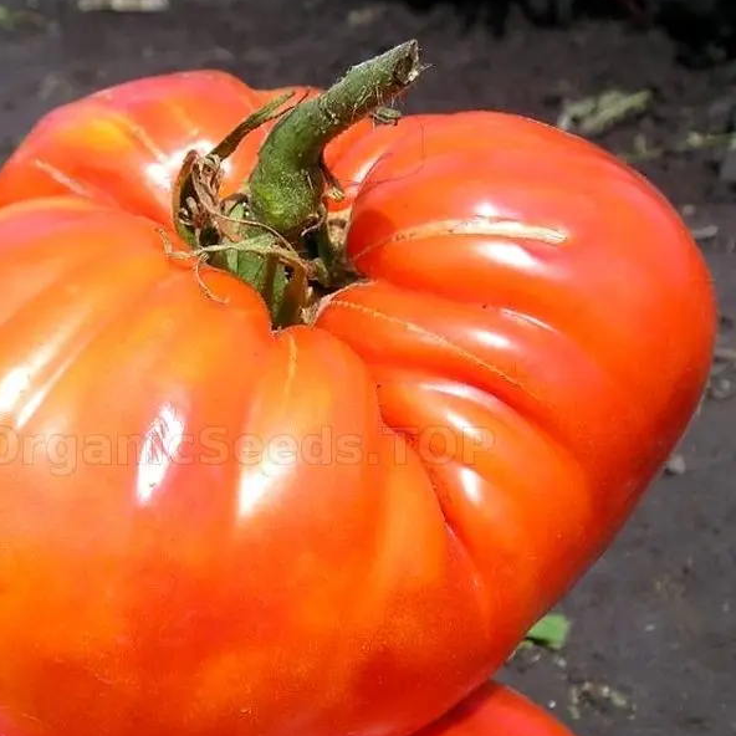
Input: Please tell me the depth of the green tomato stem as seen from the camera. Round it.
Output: approximately 11 inches
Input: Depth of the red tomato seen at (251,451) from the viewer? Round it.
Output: approximately 10 inches
